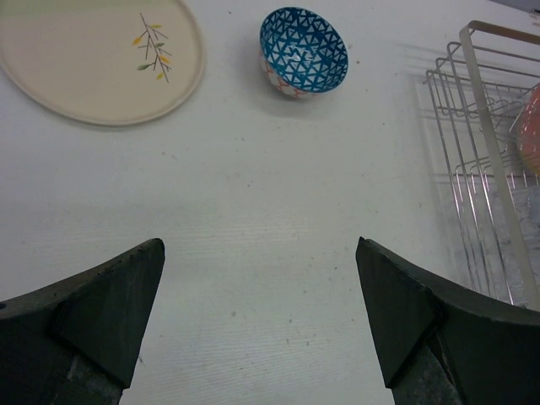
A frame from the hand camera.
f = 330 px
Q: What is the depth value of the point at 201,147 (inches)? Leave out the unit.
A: 14.9
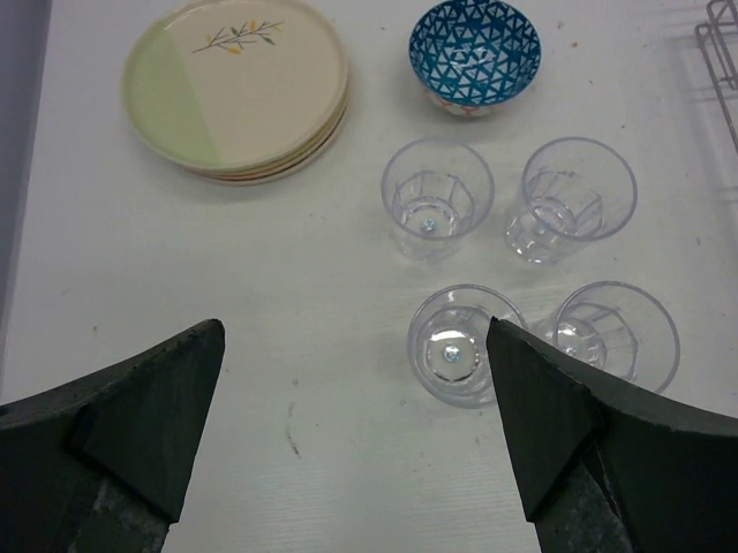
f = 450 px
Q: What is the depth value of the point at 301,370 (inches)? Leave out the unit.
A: 15.4
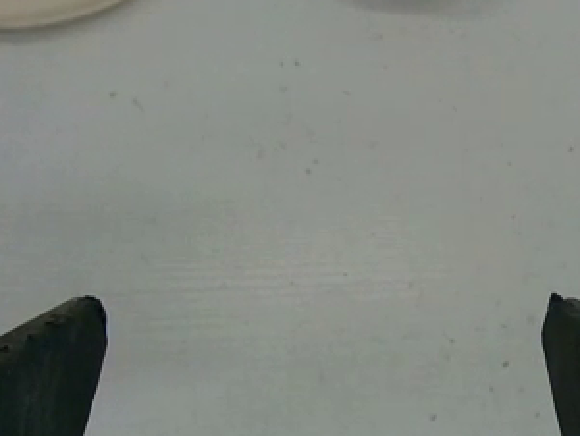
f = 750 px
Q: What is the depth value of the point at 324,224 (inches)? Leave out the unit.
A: 15.0
